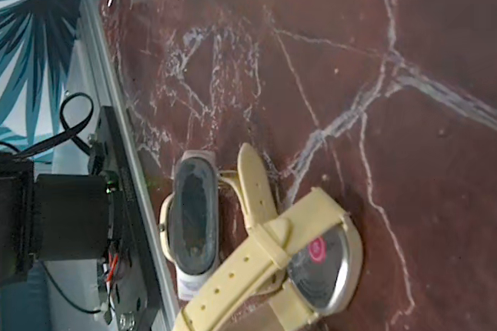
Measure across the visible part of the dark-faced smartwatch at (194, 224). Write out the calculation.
Actual span ≈ 2.3 cm
Endpoints: (164, 225), (219, 224)
Span in pixels = √((219 − 164)² + (225 − 224)²) = 55 px
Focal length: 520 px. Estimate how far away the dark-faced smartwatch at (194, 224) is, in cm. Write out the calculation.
Distance from the camera = focal length × actual span / span in pixels = 520 × 2.3 / 55 = 21.7 cm
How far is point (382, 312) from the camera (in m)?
0.163
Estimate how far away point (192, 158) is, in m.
0.226
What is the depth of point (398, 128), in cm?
16.0
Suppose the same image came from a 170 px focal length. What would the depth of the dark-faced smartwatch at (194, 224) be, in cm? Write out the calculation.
Distance from the camera = focal length × actual span / span in pixels = 170 × 2.3 / 55 = 7.1 cm
